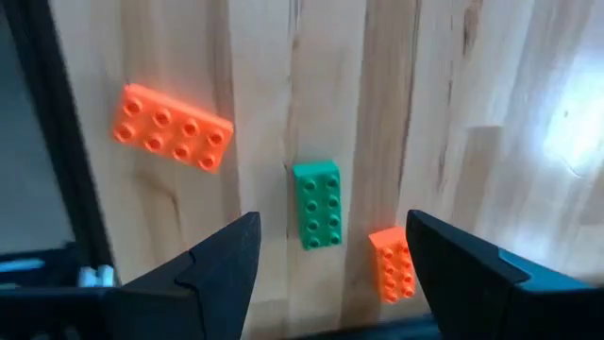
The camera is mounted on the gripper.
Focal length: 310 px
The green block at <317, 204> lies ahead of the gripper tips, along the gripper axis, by 10.7 cm.
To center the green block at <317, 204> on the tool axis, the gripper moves 0.4 cm left and 4.7 cm down.
